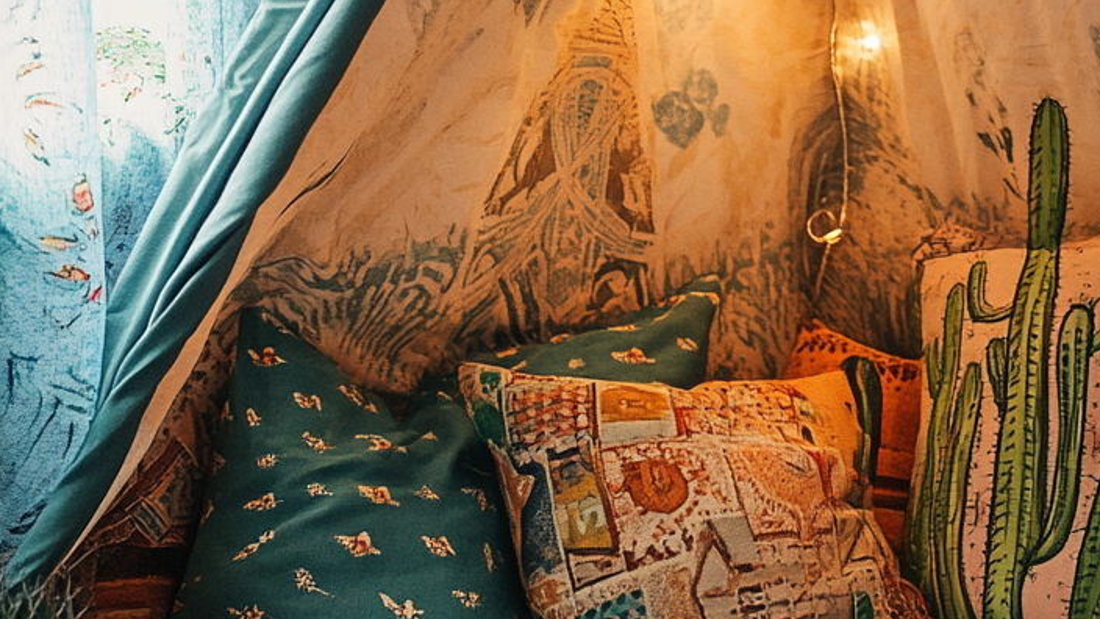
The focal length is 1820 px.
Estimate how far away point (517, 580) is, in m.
1.584
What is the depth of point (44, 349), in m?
1.531
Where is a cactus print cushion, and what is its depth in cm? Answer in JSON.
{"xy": [1069, 444], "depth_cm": 169.0}
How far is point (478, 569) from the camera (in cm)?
154.6
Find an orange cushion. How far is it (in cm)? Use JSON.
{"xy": [889, 413], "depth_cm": 186.5}
